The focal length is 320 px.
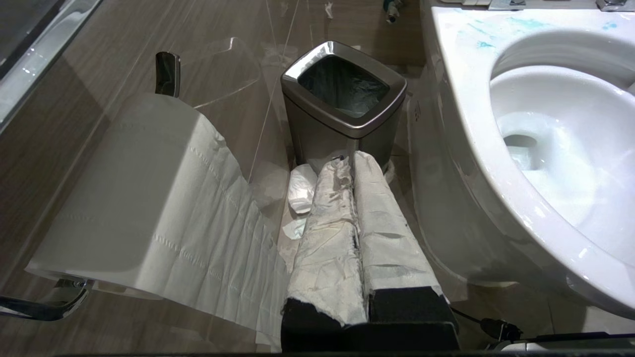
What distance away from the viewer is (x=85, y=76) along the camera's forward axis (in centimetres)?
21.8

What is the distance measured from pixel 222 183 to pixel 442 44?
16.62 inches

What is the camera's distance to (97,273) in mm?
145

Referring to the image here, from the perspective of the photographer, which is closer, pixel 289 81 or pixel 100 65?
pixel 100 65

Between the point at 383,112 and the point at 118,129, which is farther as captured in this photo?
the point at 383,112

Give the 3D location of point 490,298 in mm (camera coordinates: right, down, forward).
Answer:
(402, 273, 748)

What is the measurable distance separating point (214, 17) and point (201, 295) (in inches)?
12.61

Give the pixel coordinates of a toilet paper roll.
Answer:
[149,198]

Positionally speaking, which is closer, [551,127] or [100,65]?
[100,65]

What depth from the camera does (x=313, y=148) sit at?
28.39 inches

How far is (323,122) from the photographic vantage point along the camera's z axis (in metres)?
0.611

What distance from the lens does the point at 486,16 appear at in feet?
1.661

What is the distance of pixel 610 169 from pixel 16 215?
71.6 centimetres

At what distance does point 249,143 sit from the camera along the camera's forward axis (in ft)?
1.766

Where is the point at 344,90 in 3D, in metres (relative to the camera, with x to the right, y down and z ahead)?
(0.059, -0.205, 0.732)

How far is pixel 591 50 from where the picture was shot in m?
0.506

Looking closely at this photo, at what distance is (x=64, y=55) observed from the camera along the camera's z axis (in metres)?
0.203

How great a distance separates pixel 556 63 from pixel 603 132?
13.7 centimetres
